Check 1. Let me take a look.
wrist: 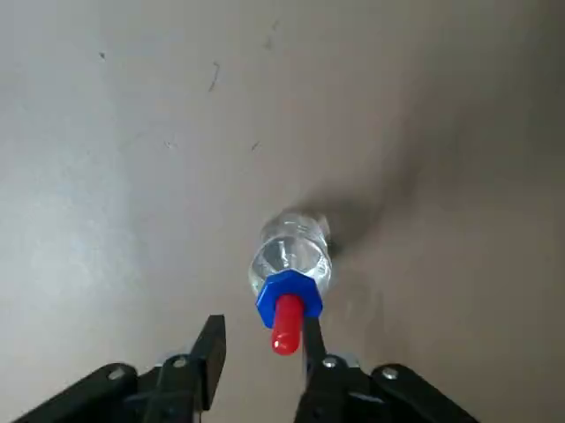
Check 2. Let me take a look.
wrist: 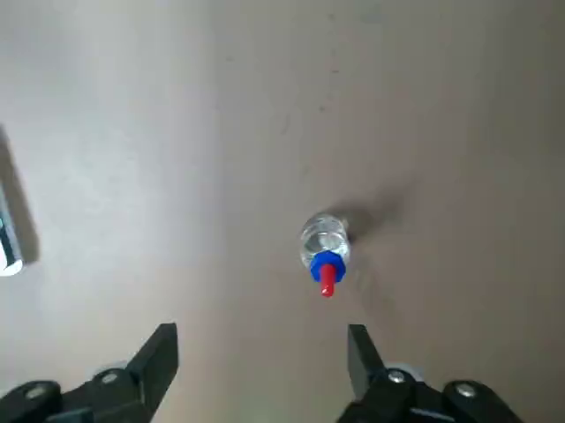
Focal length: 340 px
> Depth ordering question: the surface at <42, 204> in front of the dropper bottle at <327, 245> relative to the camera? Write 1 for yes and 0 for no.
0
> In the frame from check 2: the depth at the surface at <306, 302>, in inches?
18.9 in.
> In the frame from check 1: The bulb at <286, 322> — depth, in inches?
6.5 in.
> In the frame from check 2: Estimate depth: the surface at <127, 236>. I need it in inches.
18.2 in.
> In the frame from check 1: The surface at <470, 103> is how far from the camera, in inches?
10.1 in.
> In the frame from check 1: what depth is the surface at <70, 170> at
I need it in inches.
10.9 in.
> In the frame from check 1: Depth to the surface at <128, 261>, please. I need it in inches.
11.6 in.
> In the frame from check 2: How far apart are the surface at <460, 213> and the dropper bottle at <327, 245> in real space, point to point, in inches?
7.4 in.
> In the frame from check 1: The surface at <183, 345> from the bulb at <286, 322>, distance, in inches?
7.5 in.
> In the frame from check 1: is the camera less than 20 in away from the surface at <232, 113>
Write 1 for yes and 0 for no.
1
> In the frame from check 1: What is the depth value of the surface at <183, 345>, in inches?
12.4 in.
